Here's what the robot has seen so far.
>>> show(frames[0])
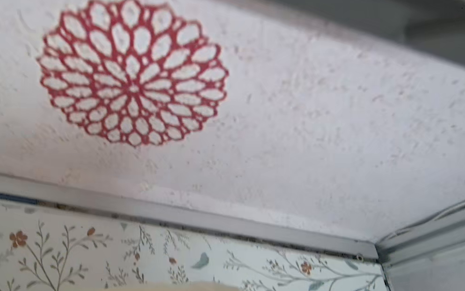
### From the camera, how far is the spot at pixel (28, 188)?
13.5 in

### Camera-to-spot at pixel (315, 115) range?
13.3 in

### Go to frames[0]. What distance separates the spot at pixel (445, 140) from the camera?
15.4 in

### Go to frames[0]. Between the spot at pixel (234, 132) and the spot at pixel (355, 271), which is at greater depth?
the spot at pixel (355, 271)

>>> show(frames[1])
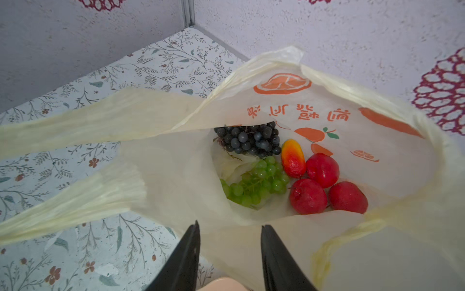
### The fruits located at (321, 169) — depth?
12.0 in

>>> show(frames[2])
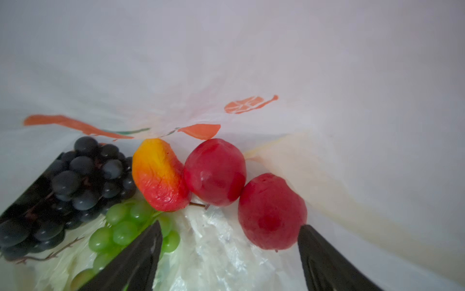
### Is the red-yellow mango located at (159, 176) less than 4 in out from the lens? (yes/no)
no

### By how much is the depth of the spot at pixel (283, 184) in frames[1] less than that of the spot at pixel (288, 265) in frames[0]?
5.9 in

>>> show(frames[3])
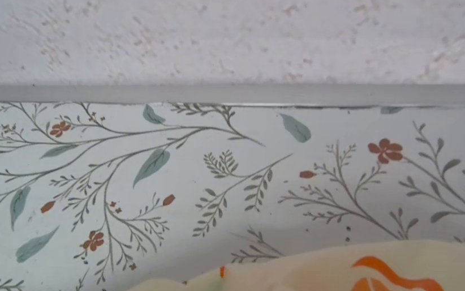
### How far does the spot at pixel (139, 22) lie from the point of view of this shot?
12.4 in

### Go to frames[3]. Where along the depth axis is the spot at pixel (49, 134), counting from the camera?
11.7 in

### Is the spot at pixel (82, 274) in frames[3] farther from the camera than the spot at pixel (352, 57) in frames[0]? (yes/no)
no

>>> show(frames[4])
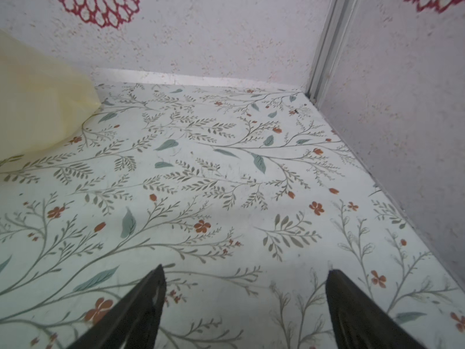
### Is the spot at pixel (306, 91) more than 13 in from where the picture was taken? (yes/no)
yes

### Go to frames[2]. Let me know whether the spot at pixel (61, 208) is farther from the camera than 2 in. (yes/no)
yes

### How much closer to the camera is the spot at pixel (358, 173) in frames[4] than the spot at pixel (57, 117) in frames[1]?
3.8 in

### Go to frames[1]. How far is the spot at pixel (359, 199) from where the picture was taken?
11.5 in

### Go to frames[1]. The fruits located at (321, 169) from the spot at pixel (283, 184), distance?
3.0 in

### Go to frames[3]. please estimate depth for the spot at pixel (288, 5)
11.3 in

